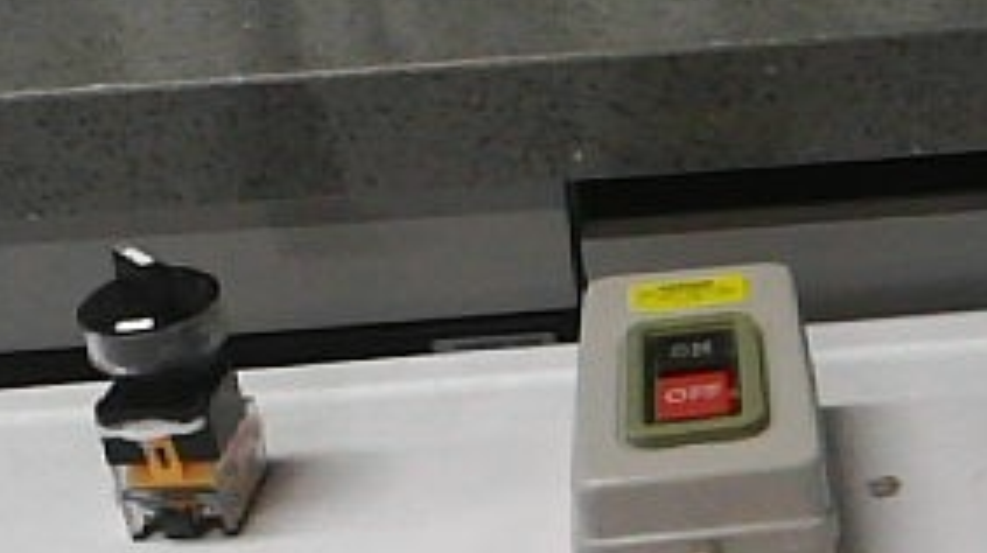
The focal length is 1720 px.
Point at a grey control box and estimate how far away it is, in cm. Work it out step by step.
Position in the image: (698, 446)
Edge pixels: (573, 471), (819, 433)
Apparent size = sqrt((819 - 573)^2 + (471 - 433)^2) = 249 px
Physical size: about 5.5 cm
Distance from the camera = focal length * physical size / apparent size = 1720 * 5.5 / 249 = 38.0 cm
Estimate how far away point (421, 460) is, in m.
0.480
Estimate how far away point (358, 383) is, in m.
0.523
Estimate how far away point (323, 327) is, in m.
0.540
